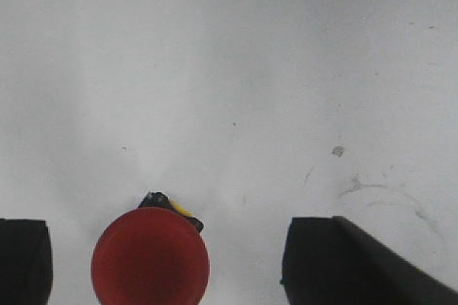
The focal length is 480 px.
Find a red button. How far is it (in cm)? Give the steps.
Location: (149, 258)
Endpoints: (91, 268), (208, 268)
Span in pixels = 208 - 91 = 117 px
True span ≈ 3.9 cm
Depth = focal length × true span / span in pixels = 480 × 3.9 / 117 = 16.0 cm
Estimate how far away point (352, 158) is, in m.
0.25
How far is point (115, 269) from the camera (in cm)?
16.0
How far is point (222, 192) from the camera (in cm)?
24.2
